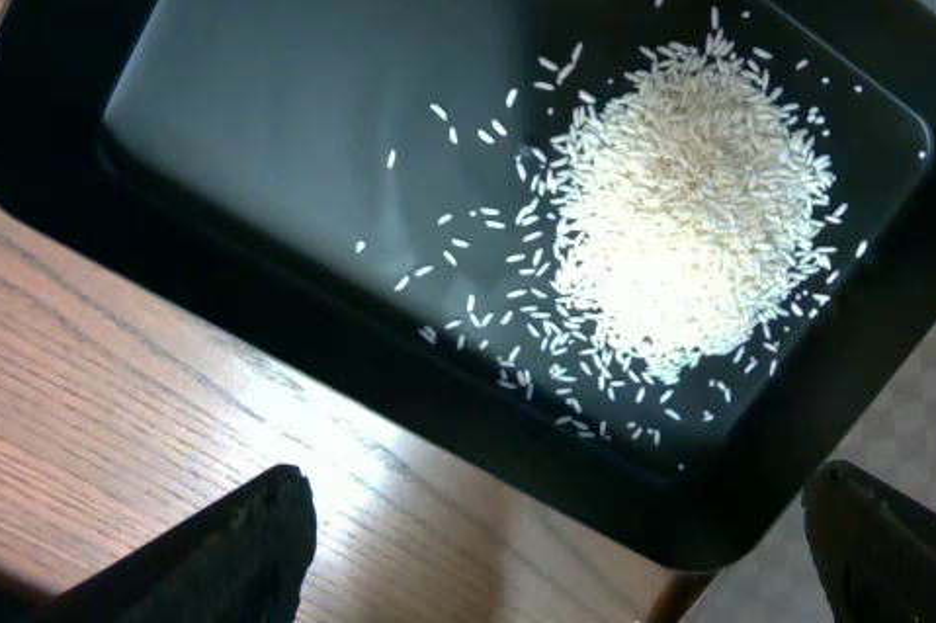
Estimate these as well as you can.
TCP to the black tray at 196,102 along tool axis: 5.4 in
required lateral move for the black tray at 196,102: left
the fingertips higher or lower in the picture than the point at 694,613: higher
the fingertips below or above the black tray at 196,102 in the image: below
